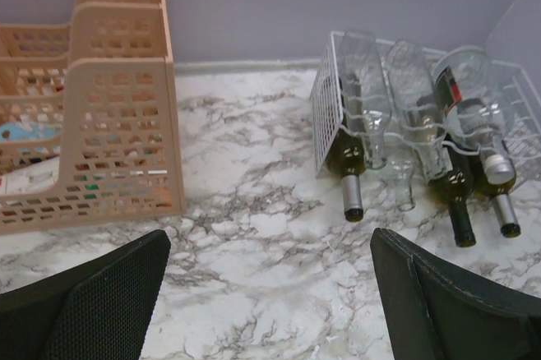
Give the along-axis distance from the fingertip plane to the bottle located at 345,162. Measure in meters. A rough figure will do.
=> About 0.32m
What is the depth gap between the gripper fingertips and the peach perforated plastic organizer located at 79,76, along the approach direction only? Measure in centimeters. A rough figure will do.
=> About 19cm
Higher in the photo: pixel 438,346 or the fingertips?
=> The fingertips
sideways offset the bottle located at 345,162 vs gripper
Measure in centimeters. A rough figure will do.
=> Right by 10cm
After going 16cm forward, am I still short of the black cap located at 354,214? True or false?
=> True
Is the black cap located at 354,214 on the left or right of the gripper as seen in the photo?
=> Right
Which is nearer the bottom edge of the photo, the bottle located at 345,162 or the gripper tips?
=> The gripper tips
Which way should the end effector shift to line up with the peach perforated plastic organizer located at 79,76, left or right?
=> Left
